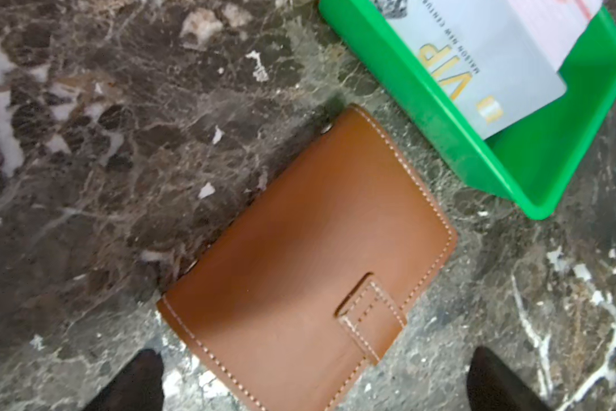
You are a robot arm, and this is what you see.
To reach the green plastic tray at (538, 170) from the image centre, should the gripper move towards or away from the image's right edge?
A: towards
B: away from
Answer:
A
After a left-right mirror of this image, would the part of the green plastic tray at (538, 170) sit in the right or left half?
A: right
B: left
Answer:
B
